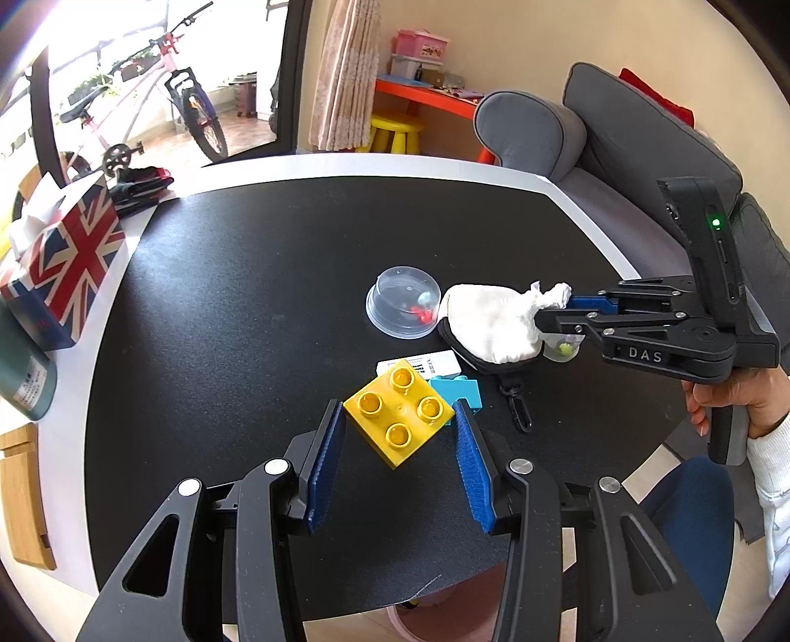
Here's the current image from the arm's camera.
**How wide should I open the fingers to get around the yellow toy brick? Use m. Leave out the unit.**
0.03

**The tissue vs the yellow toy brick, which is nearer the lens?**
yellow toy brick

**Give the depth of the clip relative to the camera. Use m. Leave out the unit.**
0.21

